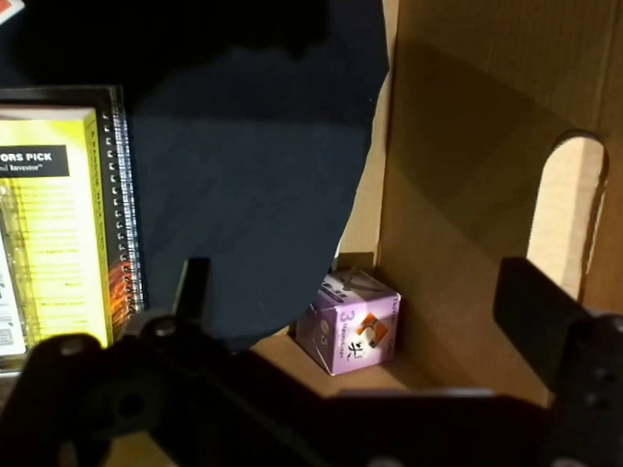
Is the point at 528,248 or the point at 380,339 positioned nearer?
the point at 528,248

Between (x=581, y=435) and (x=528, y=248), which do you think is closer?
(x=581, y=435)

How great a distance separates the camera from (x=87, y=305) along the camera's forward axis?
0.337 meters

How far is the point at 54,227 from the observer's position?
1.023ft

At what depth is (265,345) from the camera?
17.33 inches

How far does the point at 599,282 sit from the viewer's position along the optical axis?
0.270 meters

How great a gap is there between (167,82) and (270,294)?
0.178 metres

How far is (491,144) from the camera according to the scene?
338 mm

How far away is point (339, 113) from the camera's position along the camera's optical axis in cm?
40.2

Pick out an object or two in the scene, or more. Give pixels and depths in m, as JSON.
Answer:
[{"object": "yellow book", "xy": [56, 254], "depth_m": 0.319}]

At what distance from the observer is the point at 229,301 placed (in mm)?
400

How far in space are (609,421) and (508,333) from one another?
7.6cm

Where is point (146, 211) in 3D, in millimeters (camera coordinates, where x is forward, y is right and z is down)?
(357, -115, -16)

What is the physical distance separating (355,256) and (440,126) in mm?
138

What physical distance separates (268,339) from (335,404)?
37.2 cm

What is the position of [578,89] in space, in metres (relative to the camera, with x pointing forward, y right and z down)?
(0.279, 0.134, -0.073)

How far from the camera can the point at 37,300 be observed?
0.325 meters
